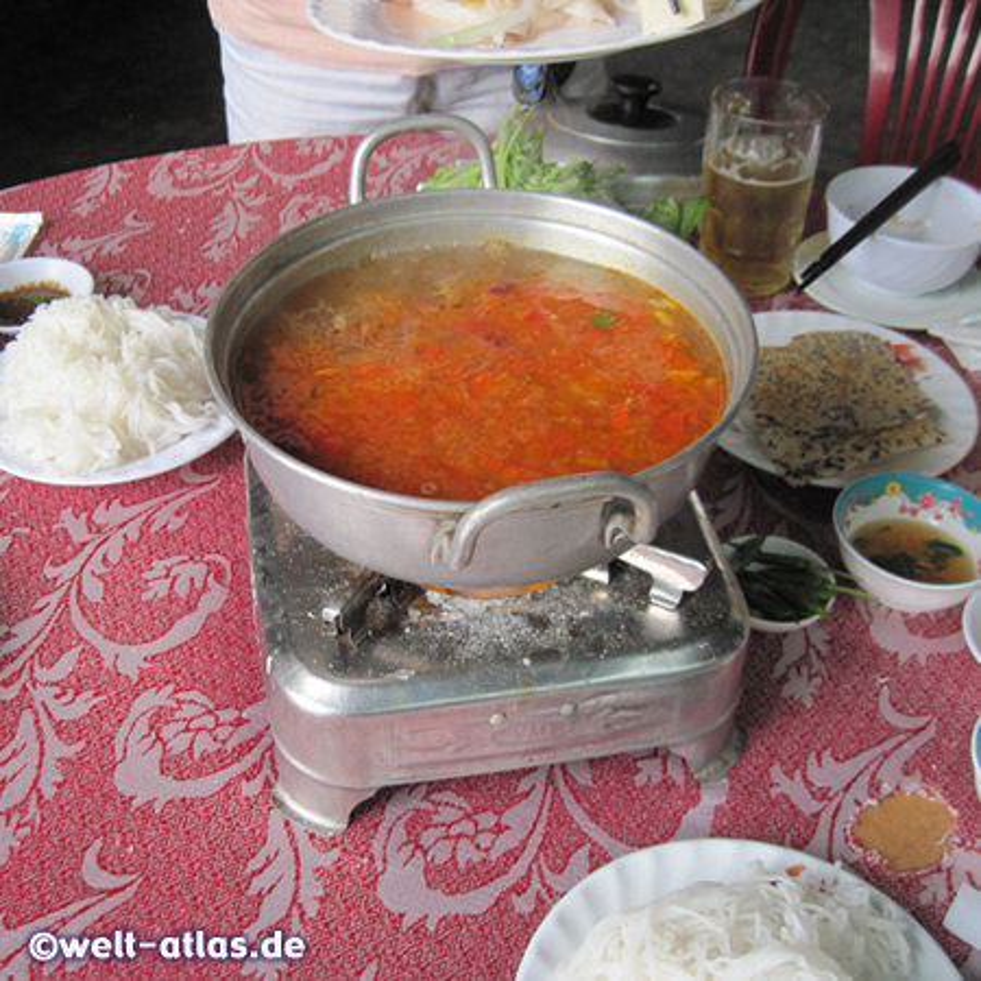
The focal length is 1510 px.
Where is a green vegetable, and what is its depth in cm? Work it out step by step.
Pixel: (561, 175)
Edges: (439, 168), (703, 214)
Size in pixels = sqrt((703 - 439)^2 + (214 - 168)^2) = 268 px
Real size: about 19.0 cm
Distance from the camera = focal length * real size / size in pixels = 1510 * 19.0 / 268 = 107.1 cm
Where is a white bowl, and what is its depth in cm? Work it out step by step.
Pixel: (794, 552)
Edges: (772, 535), (796, 628)
Size in pixels = sqrt((796 - 772)^2 + (628 - 535)^2) = 96 px
Real size: about 5.7 cm
Distance from the camera = focal length * real size / size in pixels = 1510 * 5.7 / 96 = 89.7 cm
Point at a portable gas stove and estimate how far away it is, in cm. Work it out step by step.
Pixel: (489, 668)
Edges: (267, 676), (742, 655)
Size in pixels = sqrt((742 - 267)^2 + (676 - 655)^2) = 475 px
Real size: about 23.7 cm
Distance from the camera = focal length * real size / size in pixels = 1510 * 23.7 / 475 = 75.3 cm
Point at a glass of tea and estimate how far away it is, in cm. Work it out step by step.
Pixel: (759, 177)
Edges: (748, 295), (770, 79)
Size in pixels = sqrt((770 - 748)^2 + (295 - 79)^2) = 217 px
Real size: about 15.1 cm
Distance from the camera = focal length * real size / size in pixels = 1510 * 15.1 / 217 = 105.1 cm
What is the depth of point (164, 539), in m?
0.902
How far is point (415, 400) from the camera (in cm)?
77.7
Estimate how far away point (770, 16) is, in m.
1.305
